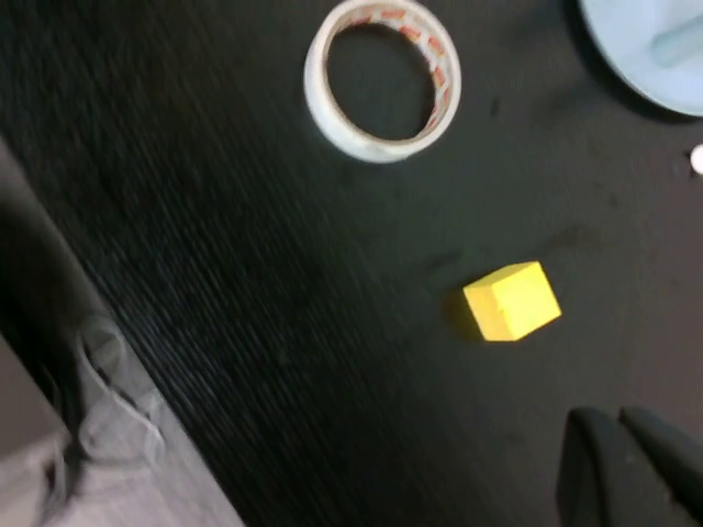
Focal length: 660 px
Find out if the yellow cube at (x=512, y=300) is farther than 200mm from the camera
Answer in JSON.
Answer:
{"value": true}
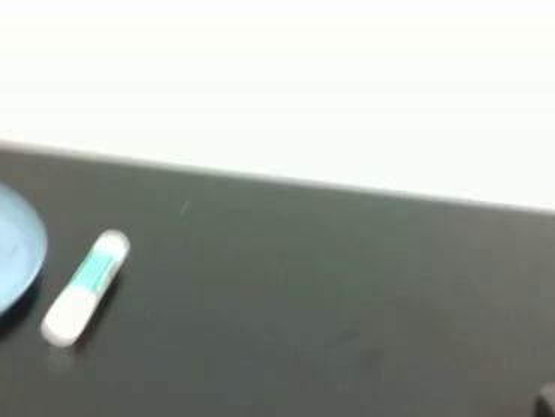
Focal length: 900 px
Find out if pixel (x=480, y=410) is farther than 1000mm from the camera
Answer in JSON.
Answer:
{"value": false}
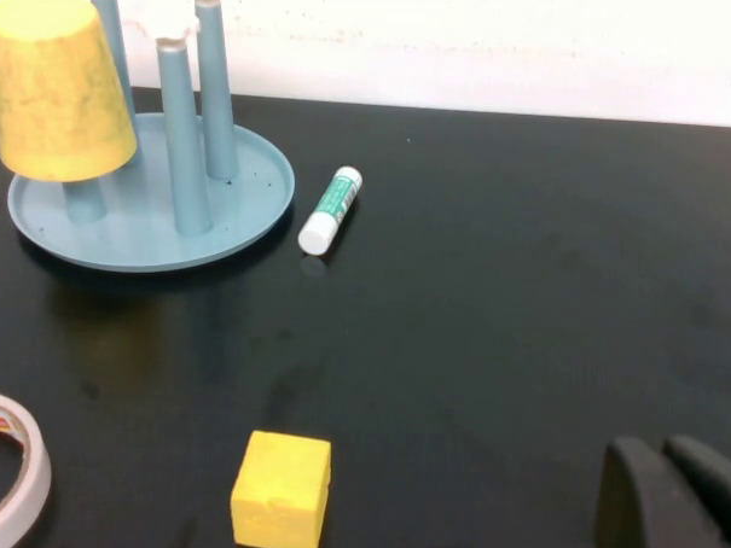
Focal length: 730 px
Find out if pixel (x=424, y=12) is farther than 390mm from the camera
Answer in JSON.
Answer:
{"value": true}
